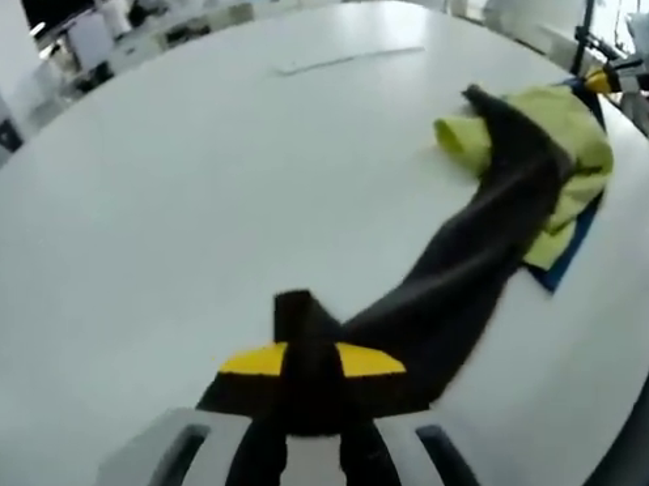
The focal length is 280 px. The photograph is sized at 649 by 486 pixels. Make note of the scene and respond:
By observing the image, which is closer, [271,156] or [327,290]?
[327,290]

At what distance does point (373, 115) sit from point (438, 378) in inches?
9.99

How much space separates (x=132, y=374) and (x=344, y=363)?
14.9 centimetres

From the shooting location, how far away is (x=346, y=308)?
0.532 feet

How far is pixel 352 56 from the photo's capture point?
0.378m

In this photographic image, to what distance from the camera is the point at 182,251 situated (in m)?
0.193

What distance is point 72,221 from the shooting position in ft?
0.744

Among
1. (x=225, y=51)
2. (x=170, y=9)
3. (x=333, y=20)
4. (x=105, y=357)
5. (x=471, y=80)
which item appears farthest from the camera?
(x=170, y=9)

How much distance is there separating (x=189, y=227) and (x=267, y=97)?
21.1cm

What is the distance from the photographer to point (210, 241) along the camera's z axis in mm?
197

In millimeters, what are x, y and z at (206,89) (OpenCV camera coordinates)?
(-184, -241, 361)

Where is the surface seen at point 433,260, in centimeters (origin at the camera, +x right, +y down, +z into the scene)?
(6.9, 1.2, 16.7)

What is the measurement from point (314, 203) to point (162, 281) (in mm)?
130

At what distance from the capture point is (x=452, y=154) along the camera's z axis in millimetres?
231

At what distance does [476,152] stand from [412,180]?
6.9cm

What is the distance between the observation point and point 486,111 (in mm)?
225

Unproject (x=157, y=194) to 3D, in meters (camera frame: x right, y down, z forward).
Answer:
(-0.161, -0.046, 0.232)

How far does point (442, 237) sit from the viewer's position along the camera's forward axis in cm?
17.3

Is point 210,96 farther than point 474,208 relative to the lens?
Yes

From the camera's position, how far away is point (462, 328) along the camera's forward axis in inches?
5.58

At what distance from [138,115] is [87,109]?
0.365 m

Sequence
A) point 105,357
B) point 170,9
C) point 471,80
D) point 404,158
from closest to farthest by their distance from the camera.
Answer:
point 105,357, point 404,158, point 471,80, point 170,9
